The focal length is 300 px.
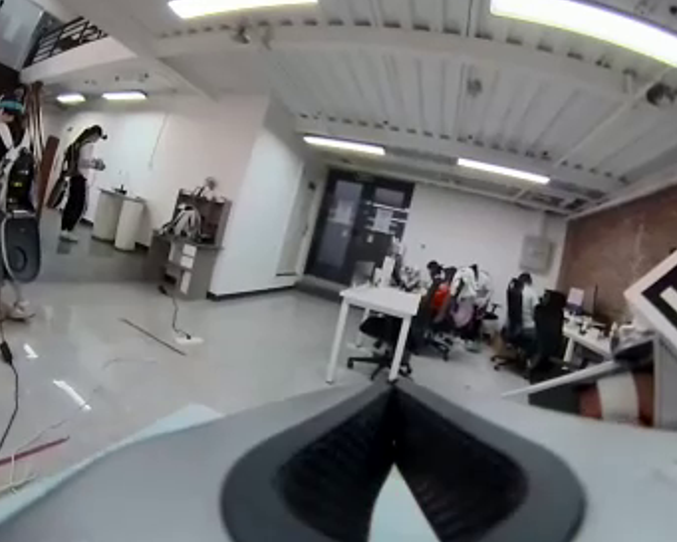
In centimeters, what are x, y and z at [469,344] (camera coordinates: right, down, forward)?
(202.7, 119.6, 438.7)

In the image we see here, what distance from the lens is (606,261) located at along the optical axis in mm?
3116

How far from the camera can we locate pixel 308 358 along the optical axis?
2.88 m

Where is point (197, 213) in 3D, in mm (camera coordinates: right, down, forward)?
(-1819, -707, 3690)

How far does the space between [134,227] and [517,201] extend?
5883 millimetres

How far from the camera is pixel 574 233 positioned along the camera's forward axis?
403.7 centimetres

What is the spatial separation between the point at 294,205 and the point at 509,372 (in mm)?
4181

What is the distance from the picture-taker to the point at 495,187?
13.838ft

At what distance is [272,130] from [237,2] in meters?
2.50

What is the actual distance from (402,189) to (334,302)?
229.9cm

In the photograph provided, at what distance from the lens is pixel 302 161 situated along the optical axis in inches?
194.80

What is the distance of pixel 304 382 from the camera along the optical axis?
2.41 m

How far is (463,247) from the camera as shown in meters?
4.49

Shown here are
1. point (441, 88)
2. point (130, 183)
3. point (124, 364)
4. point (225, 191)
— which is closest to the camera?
point (124, 364)

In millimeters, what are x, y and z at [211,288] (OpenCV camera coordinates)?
(-1680, 251, 3904)

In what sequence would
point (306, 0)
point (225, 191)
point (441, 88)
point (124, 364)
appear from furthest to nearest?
point (225, 191) > point (441, 88) > point (124, 364) > point (306, 0)

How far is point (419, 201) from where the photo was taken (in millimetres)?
4659

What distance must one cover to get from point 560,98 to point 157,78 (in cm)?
537.0

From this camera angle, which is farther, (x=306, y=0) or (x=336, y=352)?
(x=336, y=352)

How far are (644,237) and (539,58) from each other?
2.55 meters

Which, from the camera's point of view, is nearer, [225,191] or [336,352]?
[336,352]

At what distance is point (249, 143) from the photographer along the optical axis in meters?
3.76
